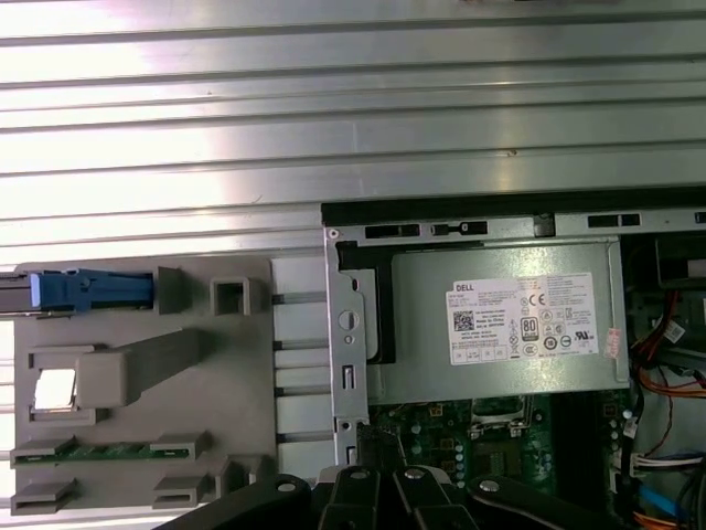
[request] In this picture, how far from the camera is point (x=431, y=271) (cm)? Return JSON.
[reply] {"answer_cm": 22.1}
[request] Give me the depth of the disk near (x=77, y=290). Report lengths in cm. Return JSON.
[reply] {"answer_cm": 23.9}
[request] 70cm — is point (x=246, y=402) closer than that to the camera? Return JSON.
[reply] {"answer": true}
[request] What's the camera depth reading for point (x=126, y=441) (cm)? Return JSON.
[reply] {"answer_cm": 36.3}
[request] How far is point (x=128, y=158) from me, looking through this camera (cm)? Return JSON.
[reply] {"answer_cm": 37.8}
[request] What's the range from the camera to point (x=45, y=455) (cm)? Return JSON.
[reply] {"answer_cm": 34.1}
